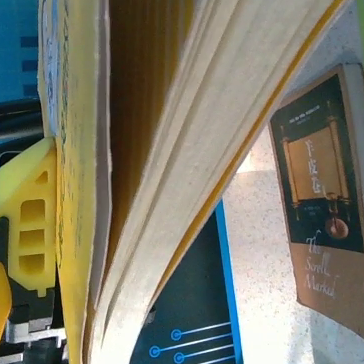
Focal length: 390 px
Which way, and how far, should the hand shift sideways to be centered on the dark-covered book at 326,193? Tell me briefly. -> Approximately 4.8 in right.
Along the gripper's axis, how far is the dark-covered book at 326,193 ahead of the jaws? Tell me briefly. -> Around 8.5 in forward.
